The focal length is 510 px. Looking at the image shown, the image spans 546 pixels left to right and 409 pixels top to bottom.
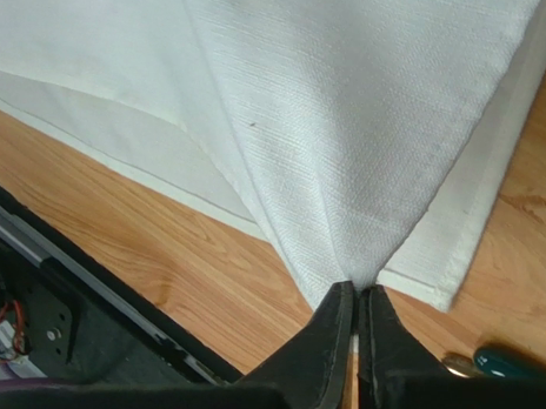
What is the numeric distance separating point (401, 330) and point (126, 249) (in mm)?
312

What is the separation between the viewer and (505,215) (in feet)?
0.711

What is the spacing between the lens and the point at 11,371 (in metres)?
0.523

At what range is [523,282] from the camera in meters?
0.220

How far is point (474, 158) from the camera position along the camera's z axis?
0.218 m

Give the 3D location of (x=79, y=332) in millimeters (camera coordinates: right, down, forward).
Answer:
(-157, 106, 443)

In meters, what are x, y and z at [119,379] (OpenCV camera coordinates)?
(-0.123, 0.143, 0.430)

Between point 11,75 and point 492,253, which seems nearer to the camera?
point 492,253

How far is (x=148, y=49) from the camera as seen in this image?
1.009 feet

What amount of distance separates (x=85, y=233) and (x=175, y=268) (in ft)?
0.296

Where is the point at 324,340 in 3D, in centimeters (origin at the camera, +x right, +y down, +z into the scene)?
(1.0, 2.6, 9.6)

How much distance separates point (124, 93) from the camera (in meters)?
0.334

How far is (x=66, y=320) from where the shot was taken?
17.09 inches

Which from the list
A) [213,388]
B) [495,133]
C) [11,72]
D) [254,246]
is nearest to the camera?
[213,388]

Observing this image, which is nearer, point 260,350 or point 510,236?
point 510,236

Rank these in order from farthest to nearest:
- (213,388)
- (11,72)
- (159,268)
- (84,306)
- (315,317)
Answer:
1. (84,306)
2. (11,72)
3. (159,268)
4. (315,317)
5. (213,388)

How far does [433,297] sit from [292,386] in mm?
193

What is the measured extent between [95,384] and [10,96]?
234 millimetres

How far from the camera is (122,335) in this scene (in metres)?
0.412

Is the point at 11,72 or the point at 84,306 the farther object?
the point at 84,306

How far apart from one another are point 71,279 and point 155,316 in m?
0.090

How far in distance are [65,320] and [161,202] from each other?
6.33 inches

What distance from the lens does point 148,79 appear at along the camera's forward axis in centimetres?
31.6
